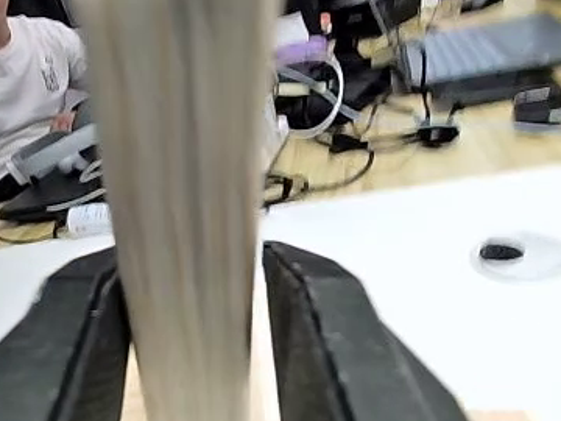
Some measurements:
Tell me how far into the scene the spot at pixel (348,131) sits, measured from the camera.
65.6 cm.
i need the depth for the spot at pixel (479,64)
75.6 cm.
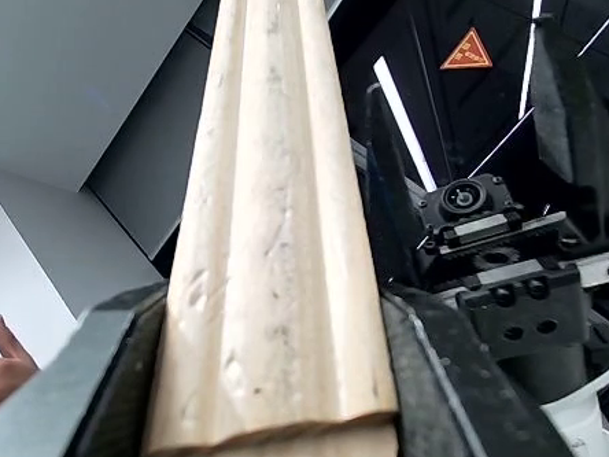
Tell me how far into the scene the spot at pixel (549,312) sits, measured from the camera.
14.1 cm.
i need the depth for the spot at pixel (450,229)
17.0 cm.
